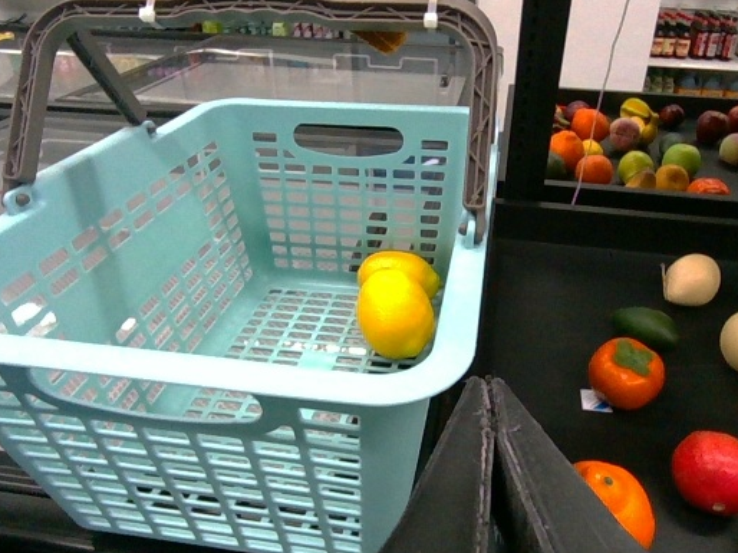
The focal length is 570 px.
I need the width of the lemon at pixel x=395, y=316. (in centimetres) 6.0 centimetres or so.
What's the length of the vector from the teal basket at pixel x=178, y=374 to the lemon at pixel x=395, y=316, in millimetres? 258 millimetres
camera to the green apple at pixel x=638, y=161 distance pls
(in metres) About 1.218 metres.
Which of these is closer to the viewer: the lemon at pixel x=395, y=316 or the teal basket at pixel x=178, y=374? That would be the teal basket.
